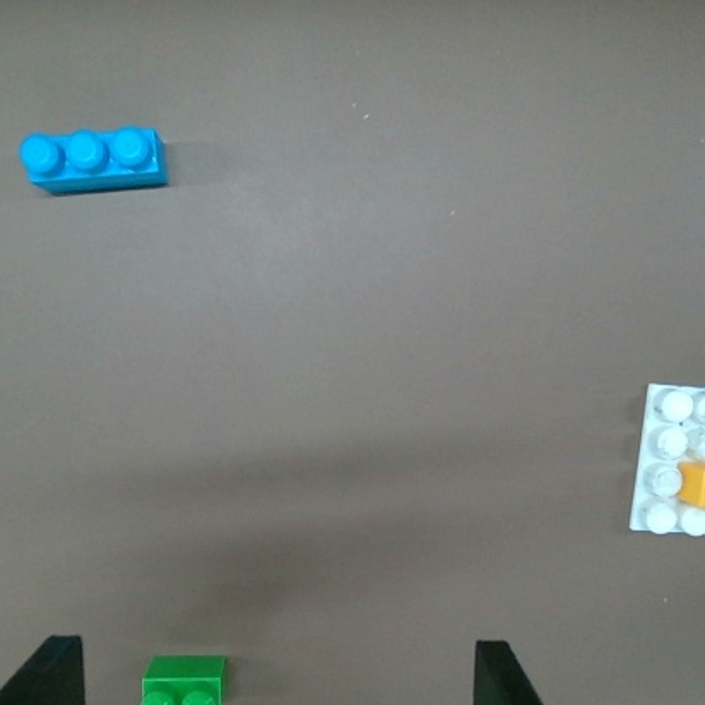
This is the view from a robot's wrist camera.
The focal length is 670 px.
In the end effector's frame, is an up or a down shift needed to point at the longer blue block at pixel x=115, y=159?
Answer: Up.
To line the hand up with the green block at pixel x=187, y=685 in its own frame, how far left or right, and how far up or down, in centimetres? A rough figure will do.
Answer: Left 10 cm, down 19 cm.
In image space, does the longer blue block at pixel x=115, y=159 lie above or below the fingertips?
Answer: Above.
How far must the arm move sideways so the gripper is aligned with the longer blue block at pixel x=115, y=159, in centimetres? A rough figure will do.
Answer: Left 14 cm.
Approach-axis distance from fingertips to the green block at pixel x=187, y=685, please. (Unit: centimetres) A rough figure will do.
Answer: 34 cm.
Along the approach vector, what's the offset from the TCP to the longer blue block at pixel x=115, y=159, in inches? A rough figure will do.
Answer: 13 in.
